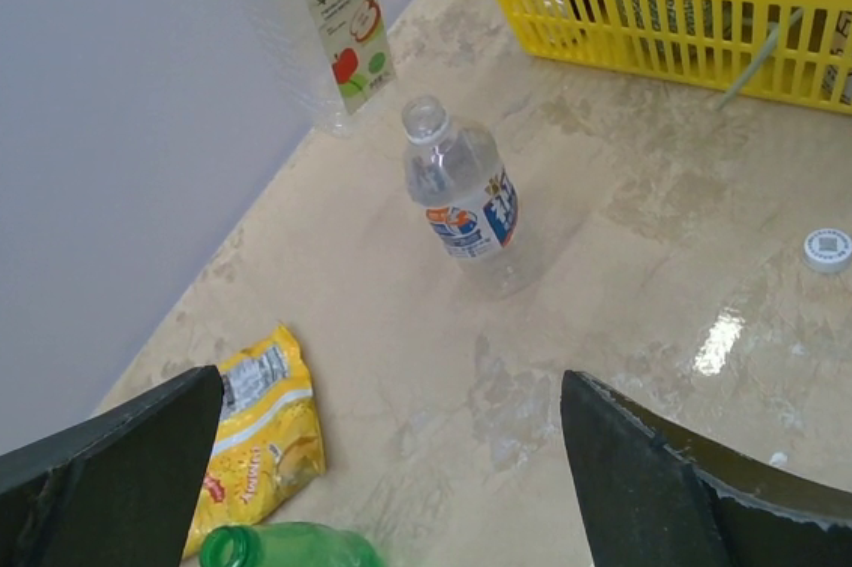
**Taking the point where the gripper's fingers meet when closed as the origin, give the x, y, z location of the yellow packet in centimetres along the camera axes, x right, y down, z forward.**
(-12.2, 11.2, 35.2)

